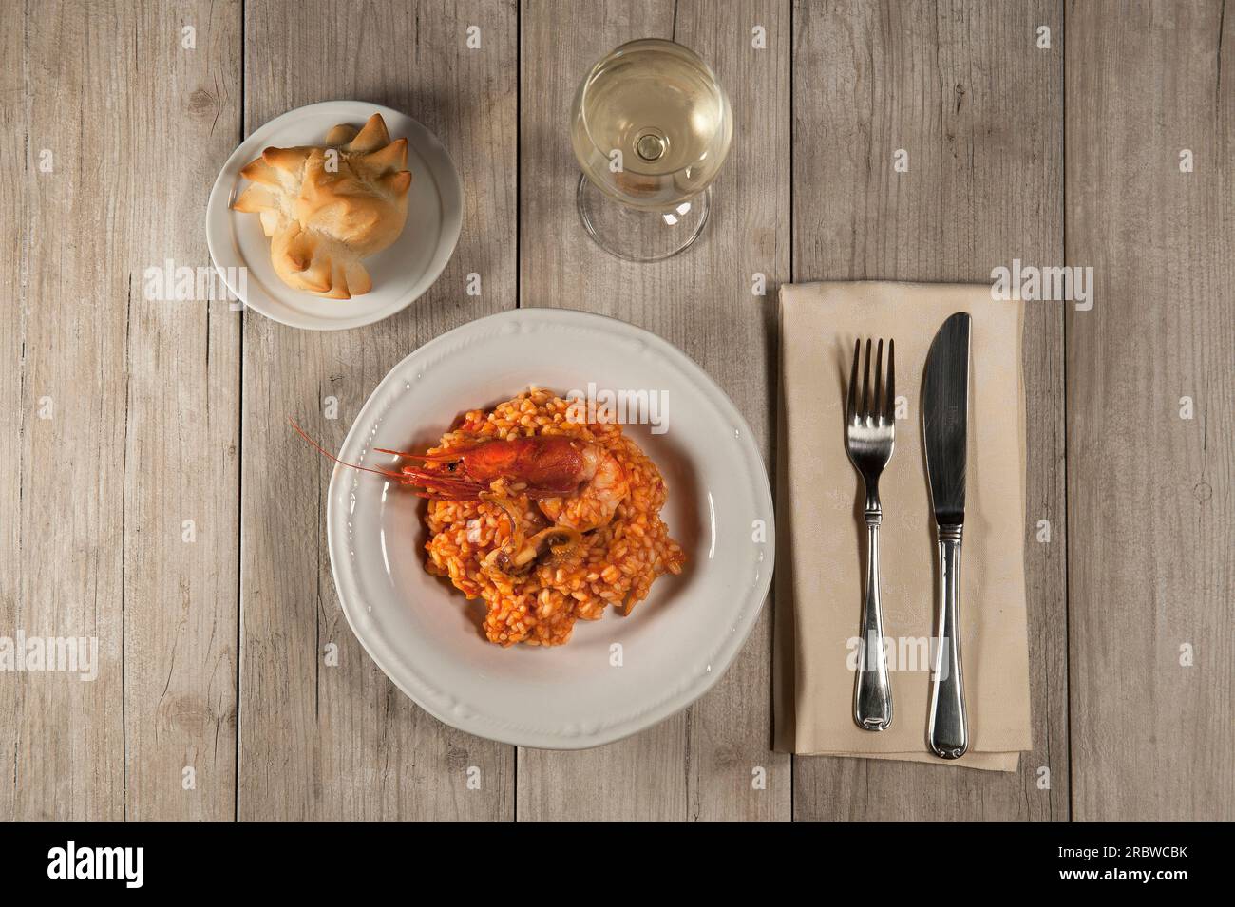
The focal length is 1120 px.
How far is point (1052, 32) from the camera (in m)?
0.631
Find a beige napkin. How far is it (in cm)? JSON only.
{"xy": [905, 527], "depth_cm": 60.6}
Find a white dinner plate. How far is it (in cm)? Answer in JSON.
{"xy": [612, 646], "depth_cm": 57.3}
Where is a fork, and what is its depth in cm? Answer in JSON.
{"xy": [871, 465], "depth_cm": 59.9}
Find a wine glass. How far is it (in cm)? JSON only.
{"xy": [647, 147], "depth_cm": 57.3}
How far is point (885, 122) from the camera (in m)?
0.626
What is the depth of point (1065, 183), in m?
0.628
